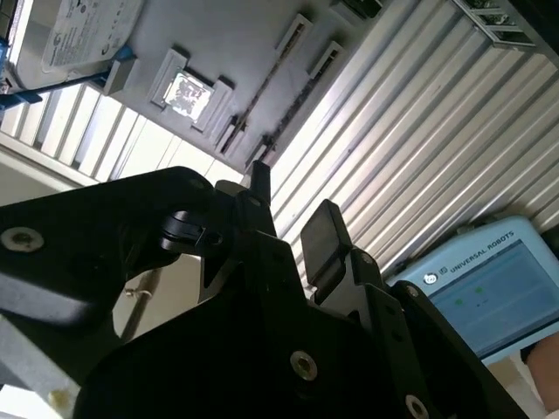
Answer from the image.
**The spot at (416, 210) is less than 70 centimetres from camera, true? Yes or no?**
yes

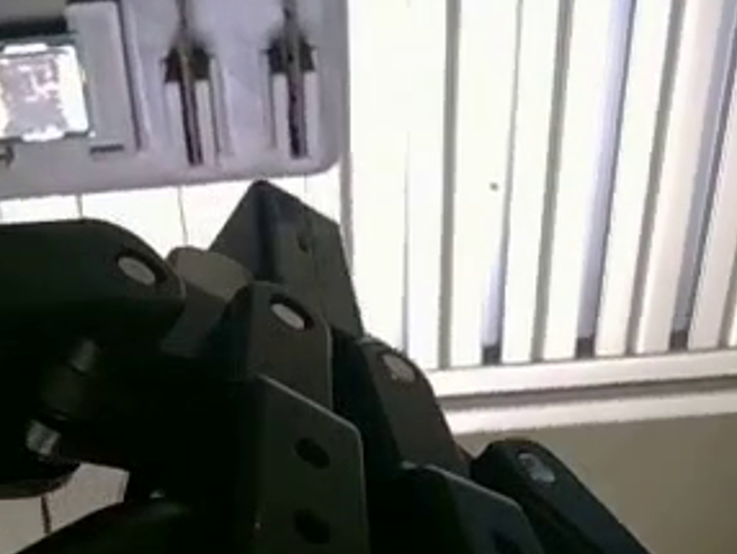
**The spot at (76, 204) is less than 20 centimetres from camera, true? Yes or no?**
no

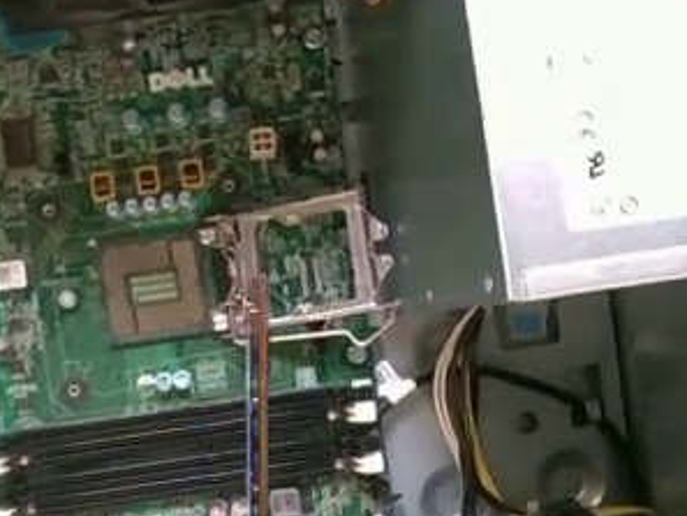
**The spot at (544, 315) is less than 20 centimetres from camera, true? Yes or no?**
no

